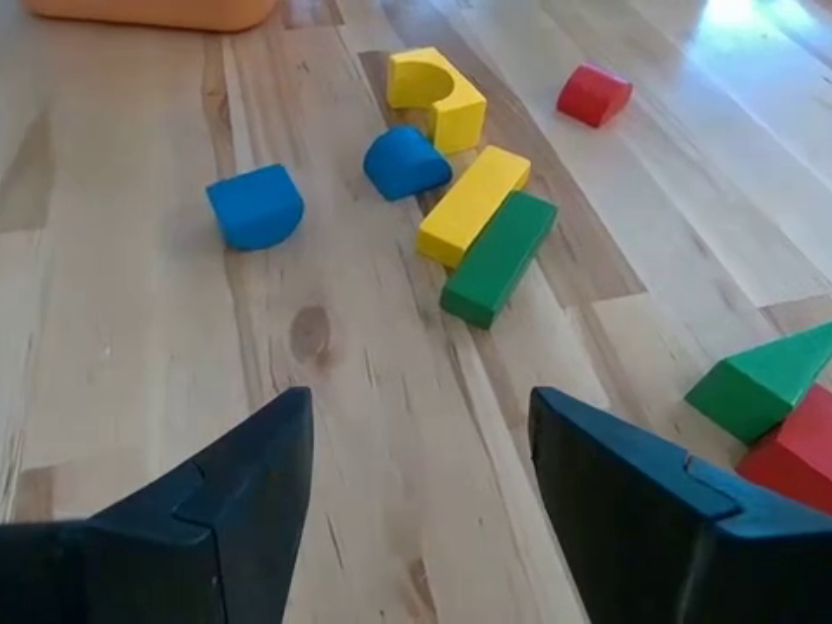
Operator: what's the side-to-side gap from the fingers to the red block at [812, 460]
Answer in millimetres.
Robot: 131 millimetres right
Operator: How far forward until the jaws are level with the yellow bar at [496, 174]? Answer in millimetres.
Robot: about 190 millimetres
Operator: you're the gripper. is the green bar at [486, 278] less than 200 millimetres from your fingertips? (yes/no)
Robot: yes
Operator: How far is the yellow arch at [427, 85] from the end effector fingertips? Answer in millimetres.
Robot: about 259 millimetres
Operator: How do I reposition the tool tip sideways and up or down so it's aimed at the yellow bar at [496, 174]? Answer in millimetres.
Robot: 50 millimetres right, 22 millimetres up
